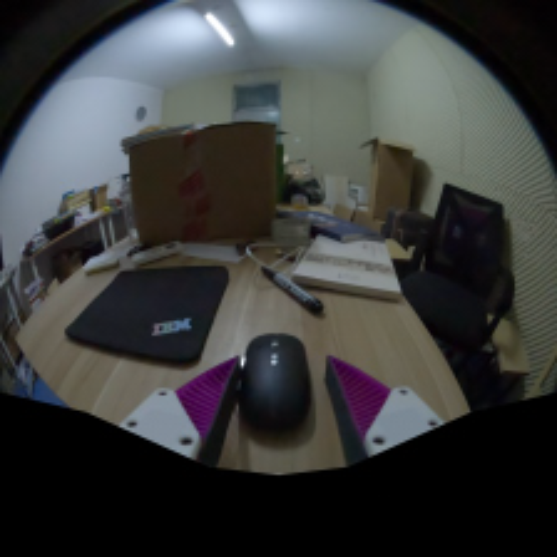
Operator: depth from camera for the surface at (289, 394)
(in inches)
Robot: 5.6
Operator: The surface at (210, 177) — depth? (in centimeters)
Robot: 48.2
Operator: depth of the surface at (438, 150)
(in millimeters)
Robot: 1199
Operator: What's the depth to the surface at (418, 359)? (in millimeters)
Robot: 193
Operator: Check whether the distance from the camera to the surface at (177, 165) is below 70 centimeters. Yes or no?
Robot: Yes
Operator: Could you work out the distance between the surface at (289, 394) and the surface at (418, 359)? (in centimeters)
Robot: 15.7
